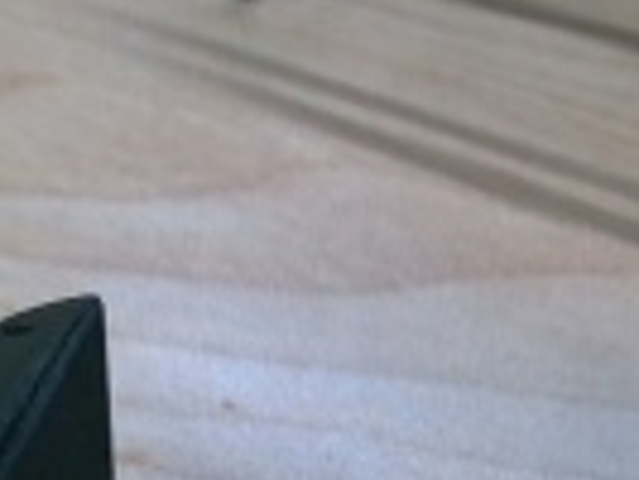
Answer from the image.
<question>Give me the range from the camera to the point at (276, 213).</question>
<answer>It's about 0.154 m away.</answer>
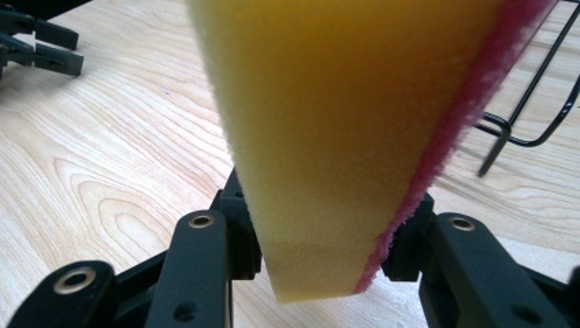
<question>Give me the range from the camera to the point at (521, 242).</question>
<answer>It's about 0.156 m away.</answer>
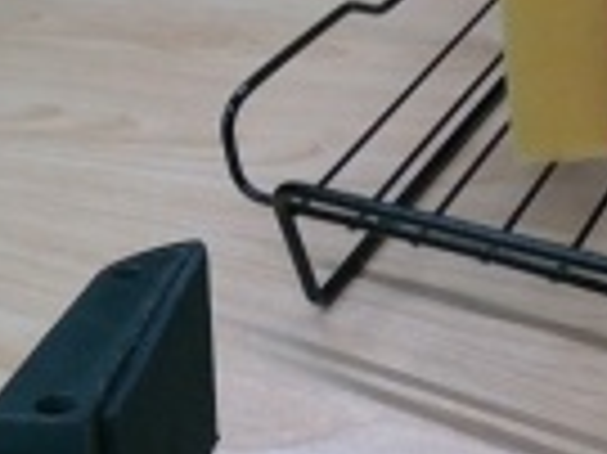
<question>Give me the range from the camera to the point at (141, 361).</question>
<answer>It's about 0.079 m away.</answer>
